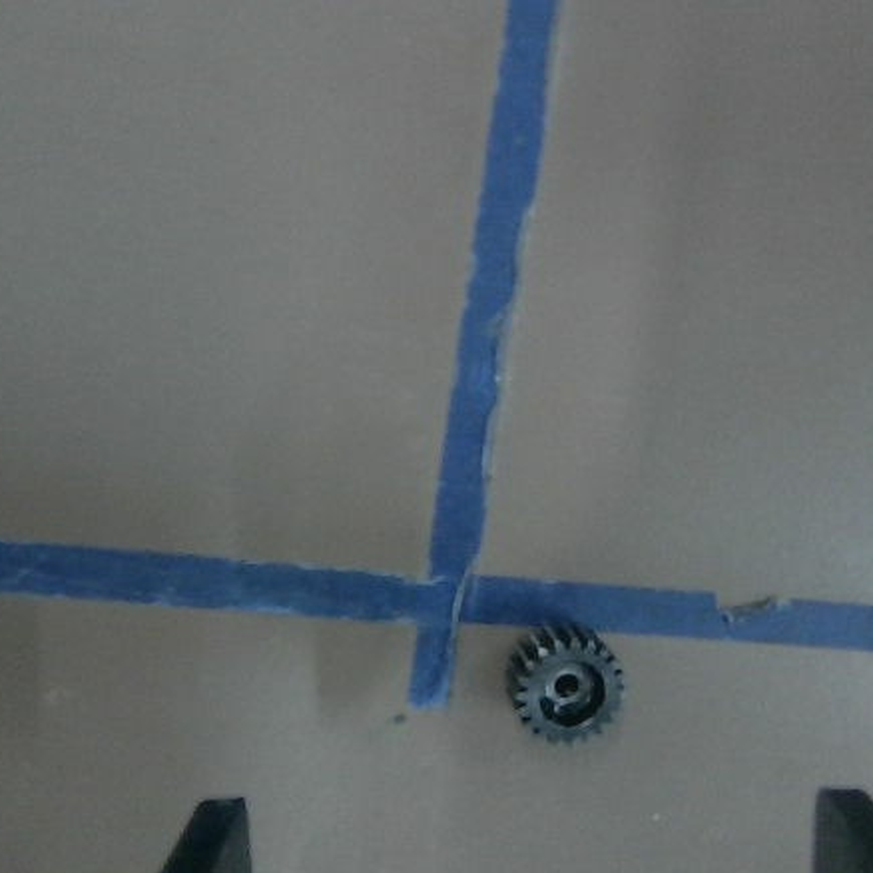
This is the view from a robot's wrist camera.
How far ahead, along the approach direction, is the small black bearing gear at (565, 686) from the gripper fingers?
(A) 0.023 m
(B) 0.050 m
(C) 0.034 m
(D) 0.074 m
A
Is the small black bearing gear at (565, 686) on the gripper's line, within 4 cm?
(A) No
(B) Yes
B
